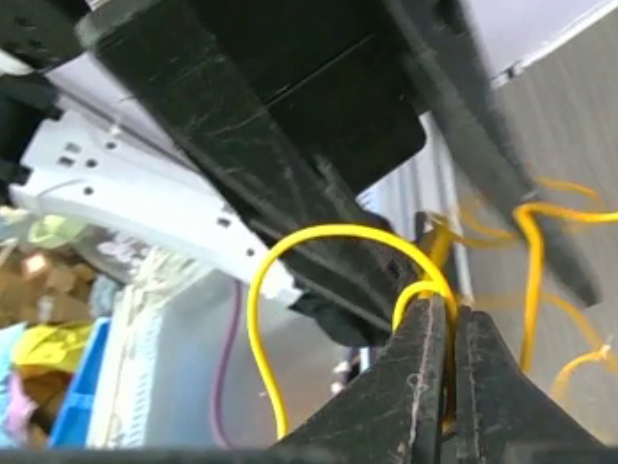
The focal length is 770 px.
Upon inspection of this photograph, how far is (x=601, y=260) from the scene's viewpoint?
0.55m

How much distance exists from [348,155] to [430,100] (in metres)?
0.04

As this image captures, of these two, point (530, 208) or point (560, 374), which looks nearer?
point (530, 208)

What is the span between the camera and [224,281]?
958 mm

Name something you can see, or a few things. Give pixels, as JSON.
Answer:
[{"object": "yellow cable", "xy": [331, 230]}]

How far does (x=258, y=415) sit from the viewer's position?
0.78 meters

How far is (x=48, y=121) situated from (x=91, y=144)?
28 millimetres

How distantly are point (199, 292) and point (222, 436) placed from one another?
0.752ft

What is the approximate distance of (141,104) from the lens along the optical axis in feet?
0.58

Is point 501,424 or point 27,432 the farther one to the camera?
point 27,432

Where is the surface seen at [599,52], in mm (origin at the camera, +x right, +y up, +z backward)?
(259, 162, -653)

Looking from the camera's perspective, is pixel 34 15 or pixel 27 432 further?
pixel 27 432

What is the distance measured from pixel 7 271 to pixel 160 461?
3.74 metres

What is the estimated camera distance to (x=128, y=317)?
111.2 cm

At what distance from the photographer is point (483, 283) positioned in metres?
0.63

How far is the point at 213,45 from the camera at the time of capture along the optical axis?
0.17 m

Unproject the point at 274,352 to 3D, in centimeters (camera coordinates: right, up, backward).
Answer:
(-3.1, -12.4, -81.2)

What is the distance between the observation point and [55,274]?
11.202ft
